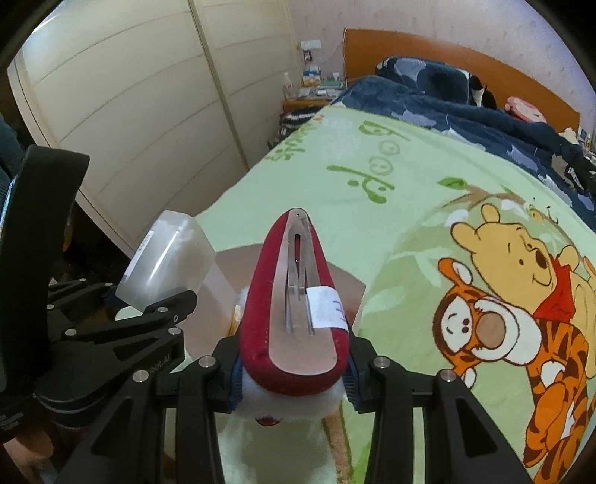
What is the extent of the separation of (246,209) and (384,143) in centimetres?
49.5

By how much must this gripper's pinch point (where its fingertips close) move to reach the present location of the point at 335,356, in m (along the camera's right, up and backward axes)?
(0.014, 0.001, 0.053)

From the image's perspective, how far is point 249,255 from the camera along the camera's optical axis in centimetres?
27.4

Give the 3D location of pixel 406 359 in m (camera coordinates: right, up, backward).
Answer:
(0.180, -0.164, -0.308)

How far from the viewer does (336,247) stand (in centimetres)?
44.2

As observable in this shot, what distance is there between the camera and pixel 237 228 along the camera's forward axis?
508mm

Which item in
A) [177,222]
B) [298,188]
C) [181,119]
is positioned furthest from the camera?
[181,119]

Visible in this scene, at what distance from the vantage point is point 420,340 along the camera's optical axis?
319mm

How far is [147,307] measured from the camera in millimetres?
120

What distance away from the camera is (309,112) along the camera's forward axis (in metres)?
1.157

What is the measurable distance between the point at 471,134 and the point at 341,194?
759 mm

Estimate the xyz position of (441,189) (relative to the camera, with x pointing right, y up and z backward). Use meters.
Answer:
(0.391, 0.179, -0.493)

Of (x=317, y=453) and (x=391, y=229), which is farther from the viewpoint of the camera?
(x=391, y=229)

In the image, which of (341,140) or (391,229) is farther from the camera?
(341,140)

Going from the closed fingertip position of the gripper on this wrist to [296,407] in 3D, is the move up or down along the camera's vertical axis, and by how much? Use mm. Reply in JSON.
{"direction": "down", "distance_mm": 22}

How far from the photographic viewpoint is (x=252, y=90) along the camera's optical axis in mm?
1119

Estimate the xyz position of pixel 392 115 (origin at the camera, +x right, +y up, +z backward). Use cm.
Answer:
(42.6, 60.7, -77.6)

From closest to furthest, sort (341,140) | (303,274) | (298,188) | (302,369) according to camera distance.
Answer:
(302,369) < (303,274) < (298,188) < (341,140)

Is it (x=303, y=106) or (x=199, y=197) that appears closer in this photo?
(x=199, y=197)

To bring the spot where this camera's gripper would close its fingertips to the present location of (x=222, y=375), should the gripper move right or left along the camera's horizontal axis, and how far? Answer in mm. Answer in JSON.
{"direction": "left", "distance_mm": 26}

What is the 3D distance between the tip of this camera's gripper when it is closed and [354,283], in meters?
0.109

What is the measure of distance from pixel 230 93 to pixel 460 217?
49.29 inches

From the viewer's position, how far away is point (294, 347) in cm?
7.8

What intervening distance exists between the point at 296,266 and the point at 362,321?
291mm

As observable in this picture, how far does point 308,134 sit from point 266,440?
84.2 centimetres

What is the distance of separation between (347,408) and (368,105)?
3.747 ft

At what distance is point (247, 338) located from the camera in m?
0.081
